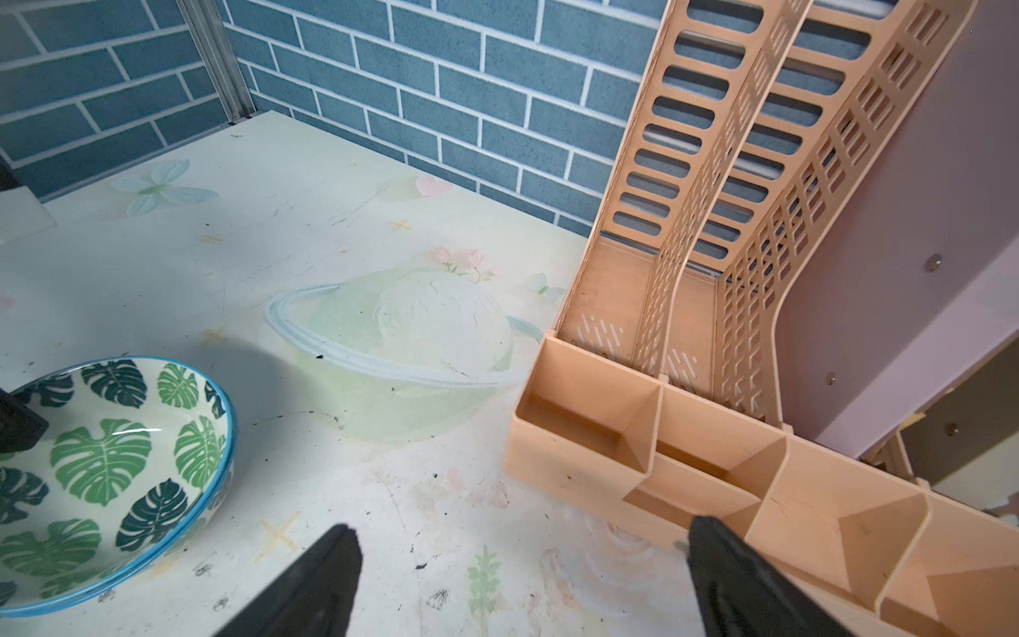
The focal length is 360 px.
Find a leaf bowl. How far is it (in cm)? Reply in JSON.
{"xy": [118, 485], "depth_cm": 22.4}
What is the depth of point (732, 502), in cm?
23.8
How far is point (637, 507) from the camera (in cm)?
23.5
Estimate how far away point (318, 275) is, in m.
0.385
